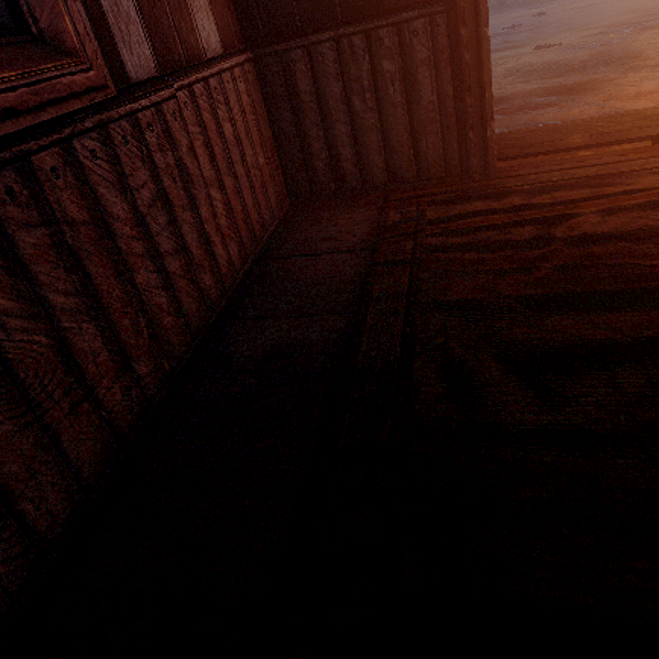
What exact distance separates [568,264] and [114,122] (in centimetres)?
149

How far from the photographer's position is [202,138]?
5.90ft

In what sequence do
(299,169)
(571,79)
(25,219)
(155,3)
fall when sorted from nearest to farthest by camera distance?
(25,219)
(155,3)
(299,169)
(571,79)

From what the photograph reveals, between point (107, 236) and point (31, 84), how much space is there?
0.42 meters

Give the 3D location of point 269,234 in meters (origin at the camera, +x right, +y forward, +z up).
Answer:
(-0.31, 2.43, 0.49)

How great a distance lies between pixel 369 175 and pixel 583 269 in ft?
4.28

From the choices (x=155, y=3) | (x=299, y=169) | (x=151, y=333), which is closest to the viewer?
(x=151, y=333)

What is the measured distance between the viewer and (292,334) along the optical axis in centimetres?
167

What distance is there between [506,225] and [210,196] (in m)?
1.19

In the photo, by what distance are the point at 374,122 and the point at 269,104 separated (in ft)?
1.84

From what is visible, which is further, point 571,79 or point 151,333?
point 571,79

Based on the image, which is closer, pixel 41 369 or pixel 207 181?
pixel 41 369

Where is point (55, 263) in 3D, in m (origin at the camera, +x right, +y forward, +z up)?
(-0.66, 1.12, 0.16)

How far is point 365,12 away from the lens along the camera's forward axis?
213 centimetres

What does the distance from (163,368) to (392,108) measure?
169cm

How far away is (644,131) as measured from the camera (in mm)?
2395

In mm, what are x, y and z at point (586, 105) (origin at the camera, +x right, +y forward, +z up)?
(3367, 6290, 2966)

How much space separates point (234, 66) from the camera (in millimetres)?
2094

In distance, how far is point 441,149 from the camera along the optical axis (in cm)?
242

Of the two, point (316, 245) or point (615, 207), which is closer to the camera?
point (615, 207)

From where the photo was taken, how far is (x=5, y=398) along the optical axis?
997mm

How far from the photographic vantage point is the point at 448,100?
227 centimetres

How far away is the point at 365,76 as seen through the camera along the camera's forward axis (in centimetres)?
226
